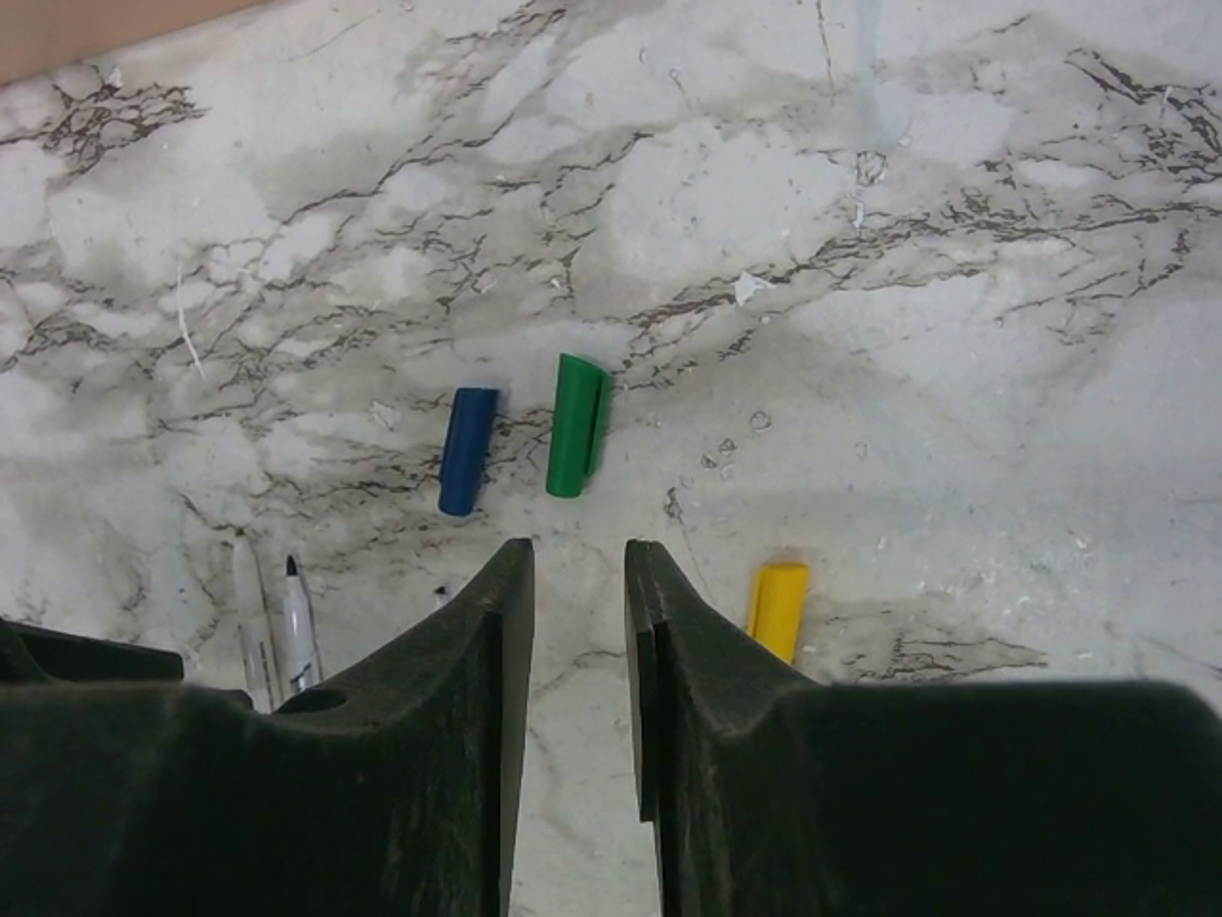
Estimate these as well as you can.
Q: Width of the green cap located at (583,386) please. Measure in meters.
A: 0.015 meters.
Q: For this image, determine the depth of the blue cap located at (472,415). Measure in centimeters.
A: 22.6 centimeters.
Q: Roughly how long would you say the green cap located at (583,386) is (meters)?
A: 0.040 meters.
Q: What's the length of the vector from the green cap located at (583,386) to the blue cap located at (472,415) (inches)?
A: 1.4 inches.
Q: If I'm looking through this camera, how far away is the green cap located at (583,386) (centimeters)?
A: 21.6 centimeters.
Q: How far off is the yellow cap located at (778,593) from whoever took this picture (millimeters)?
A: 211 millimeters.
